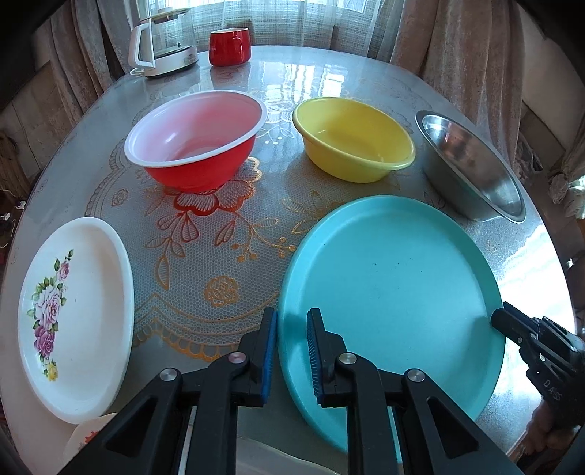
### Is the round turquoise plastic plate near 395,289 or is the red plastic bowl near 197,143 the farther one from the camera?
the red plastic bowl

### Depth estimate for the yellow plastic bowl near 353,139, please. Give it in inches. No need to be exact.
9 inches

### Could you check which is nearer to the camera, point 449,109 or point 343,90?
point 343,90

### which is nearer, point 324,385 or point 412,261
point 324,385

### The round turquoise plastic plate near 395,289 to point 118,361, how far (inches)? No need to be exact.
7 inches

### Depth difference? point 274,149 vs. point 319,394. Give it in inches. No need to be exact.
5 inches

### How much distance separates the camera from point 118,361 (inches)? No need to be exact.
3 inches

